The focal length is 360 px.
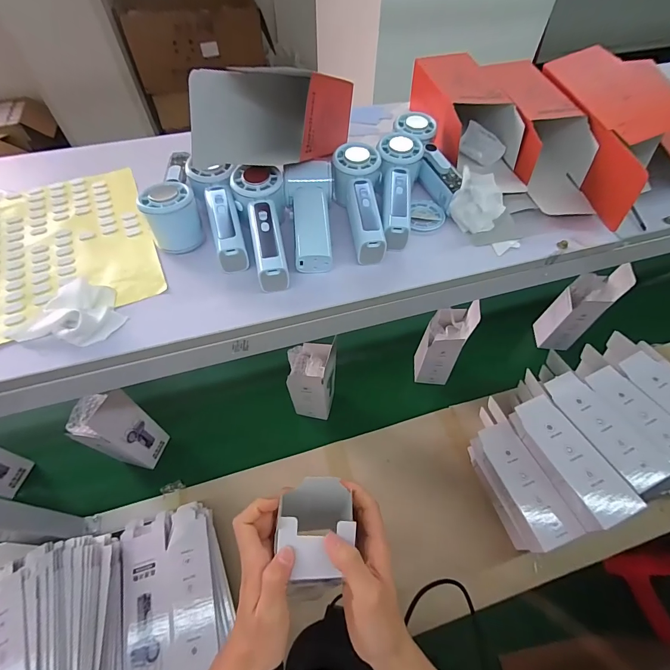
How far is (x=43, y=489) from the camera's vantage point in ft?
2.315

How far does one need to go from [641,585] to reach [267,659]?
55.46 inches

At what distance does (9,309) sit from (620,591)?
5.731ft

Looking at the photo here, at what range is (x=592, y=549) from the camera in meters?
0.652

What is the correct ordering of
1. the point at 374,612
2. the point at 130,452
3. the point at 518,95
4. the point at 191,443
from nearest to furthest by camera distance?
the point at 374,612 < the point at 518,95 < the point at 130,452 < the point at 191,443

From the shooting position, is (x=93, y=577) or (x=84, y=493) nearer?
(x=93, y=577)

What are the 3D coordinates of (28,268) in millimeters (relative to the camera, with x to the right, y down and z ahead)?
(-345, -75, 403)

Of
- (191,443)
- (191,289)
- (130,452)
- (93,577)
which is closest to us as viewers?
(191,289)

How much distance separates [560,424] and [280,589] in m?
0.494

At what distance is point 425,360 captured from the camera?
29.76 inches

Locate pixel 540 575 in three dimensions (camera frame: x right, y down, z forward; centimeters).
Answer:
(35.8, 41.8, 62.3)

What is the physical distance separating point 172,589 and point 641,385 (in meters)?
0.841

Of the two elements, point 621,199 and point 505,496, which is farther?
point 505,496

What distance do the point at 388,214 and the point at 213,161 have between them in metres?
0.193

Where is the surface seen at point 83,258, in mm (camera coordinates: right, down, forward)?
(-290, -87, 413)

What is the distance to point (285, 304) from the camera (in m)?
0.396

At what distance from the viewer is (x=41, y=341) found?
0.345m

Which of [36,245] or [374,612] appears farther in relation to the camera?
[36,245]

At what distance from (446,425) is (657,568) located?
3.046 feet

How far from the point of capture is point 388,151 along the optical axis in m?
0.440

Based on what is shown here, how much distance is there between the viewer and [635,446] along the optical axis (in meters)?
0.540

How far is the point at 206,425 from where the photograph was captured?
2.583 ft

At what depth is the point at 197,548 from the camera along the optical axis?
0.601 meters
